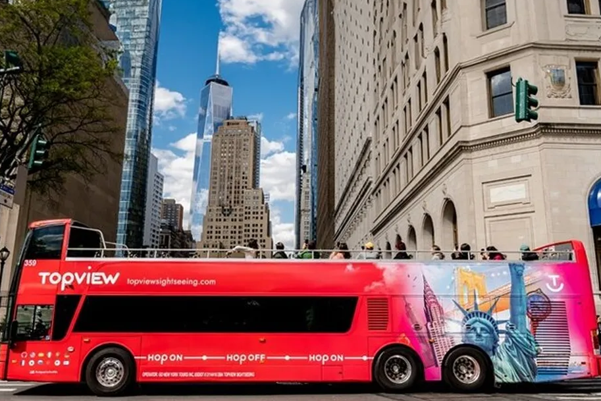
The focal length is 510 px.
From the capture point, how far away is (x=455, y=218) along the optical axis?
87.8 feet

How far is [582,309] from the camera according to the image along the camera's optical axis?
489 inches

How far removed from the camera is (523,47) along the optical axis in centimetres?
2288

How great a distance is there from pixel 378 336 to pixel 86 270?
23.1 feet

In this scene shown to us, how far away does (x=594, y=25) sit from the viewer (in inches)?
907

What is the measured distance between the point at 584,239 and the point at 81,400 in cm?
1909

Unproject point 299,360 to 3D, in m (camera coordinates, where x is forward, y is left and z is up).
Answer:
(11.78, 0.01, -3.70)

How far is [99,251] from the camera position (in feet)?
39.7

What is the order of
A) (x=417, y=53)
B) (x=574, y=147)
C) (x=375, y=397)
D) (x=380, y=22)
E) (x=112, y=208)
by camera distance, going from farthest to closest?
(x=112, y=208) > (x=380, y=22) > (x=417, y=53) > (x=574, y=147) > (x=375, y=397)

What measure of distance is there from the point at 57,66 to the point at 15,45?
96.6 inches

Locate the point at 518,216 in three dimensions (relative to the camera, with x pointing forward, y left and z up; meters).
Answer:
(21.91, -9.31, -0.71)

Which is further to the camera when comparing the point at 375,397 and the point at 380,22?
the point at 380,22

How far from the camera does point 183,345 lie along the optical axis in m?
11.7

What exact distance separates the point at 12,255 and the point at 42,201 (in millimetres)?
5050

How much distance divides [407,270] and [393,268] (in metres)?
0.36

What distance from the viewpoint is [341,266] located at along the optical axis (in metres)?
12.4

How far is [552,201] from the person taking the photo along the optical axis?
21.1 m

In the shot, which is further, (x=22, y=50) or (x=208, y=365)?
(x=22, y=50)

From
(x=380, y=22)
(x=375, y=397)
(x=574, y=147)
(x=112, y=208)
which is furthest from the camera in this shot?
(x=112, y=208)

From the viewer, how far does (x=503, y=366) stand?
12.2 m

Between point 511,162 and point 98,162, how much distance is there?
1643 inches

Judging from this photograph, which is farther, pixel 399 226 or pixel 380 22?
pixel 380 22

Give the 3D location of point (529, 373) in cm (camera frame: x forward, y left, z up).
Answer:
(1214, -543, -409)
